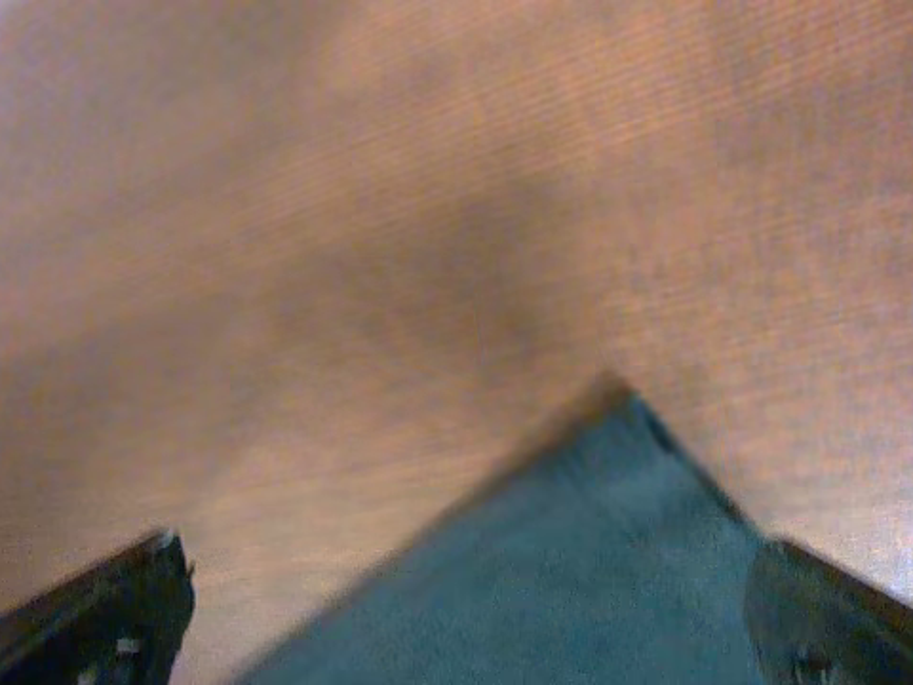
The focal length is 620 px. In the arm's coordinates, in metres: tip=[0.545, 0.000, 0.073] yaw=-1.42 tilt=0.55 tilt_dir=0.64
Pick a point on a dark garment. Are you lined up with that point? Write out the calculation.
Dark garment: pixel (573, 587)
Where the gripper would land: (549, 480)
Gap right in the image ≈ 0.007 m
Gap up in the image ≈ -0.028 m
Image right, in the arm's axes = (cos(yaw), sin(yaw)) = (cos(-1.42), sin(-1.42)) = (0.150, -0.989)
Image up, in the arm's axes = (-sin(yaw), cos(yaw)) = (0.989, 0.150)
Move = gap right * image right + gap up * image up = 0.007 * (0.150, -0.989) + (-0.028) * (0.989, 0.150) = (-0.027, -0.011) m
New position = tip + move = (0.545, 0.000) + (-0.027, -0.011) = (0.518, -0.011) m
Length of the move = sqrt((-0.027)^2 + (-0.011)^2) = 0.029 m
Lined up (within 0.02 m)? 0.029 >= 0.02, so no
